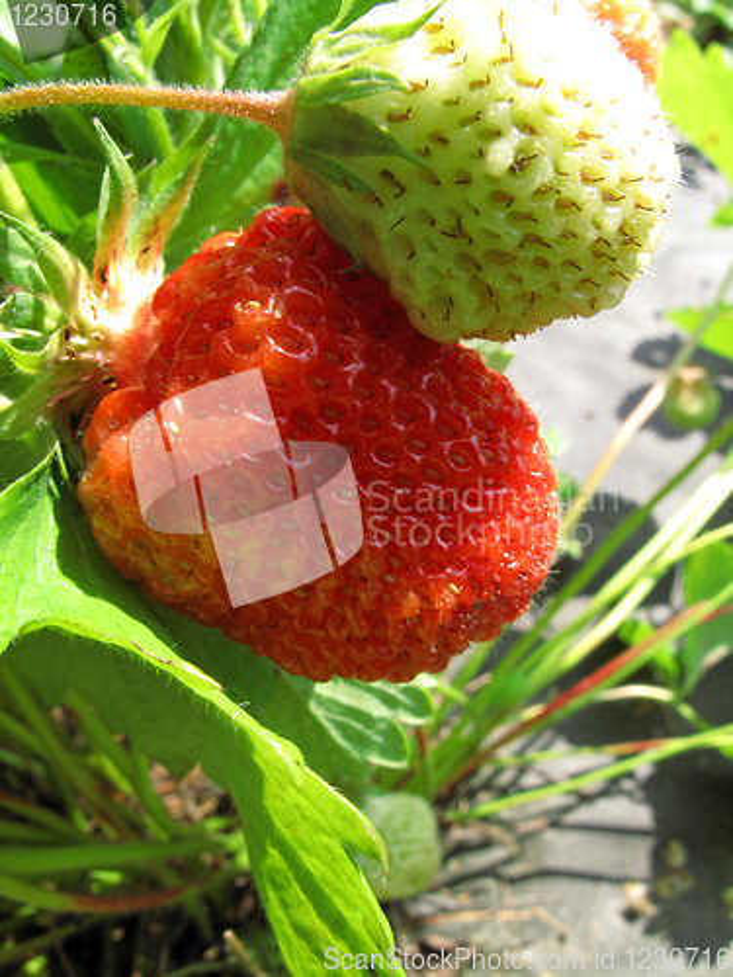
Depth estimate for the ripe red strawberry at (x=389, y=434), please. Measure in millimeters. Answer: 77mm.
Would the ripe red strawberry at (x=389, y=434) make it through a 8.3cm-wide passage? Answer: Yes.
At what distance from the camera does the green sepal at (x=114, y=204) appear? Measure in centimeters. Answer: 7.6cm.
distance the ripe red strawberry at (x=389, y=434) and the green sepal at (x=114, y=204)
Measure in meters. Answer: 0.028m.
